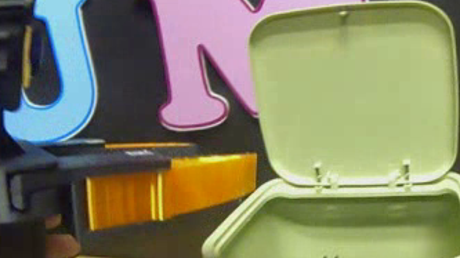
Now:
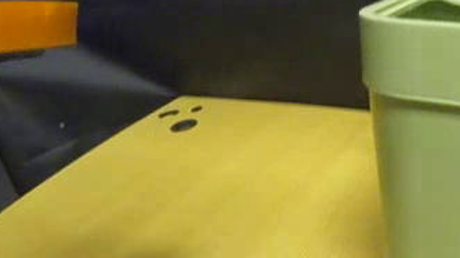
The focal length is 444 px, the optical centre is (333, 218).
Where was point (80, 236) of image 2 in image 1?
out of view
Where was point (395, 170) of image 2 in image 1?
out of view
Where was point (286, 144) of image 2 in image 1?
out of view
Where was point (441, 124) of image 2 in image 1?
out of view
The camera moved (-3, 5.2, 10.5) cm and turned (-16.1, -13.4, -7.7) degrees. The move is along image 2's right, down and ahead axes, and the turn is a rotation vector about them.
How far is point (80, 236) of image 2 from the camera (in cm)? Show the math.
Match in image 1: out of view, so can't triangulate
Depth ≈ 50.6 cm
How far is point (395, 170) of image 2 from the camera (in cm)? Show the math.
Match in image 1: out of view, so can't triangulate
Depth ≈ 24.9 cm
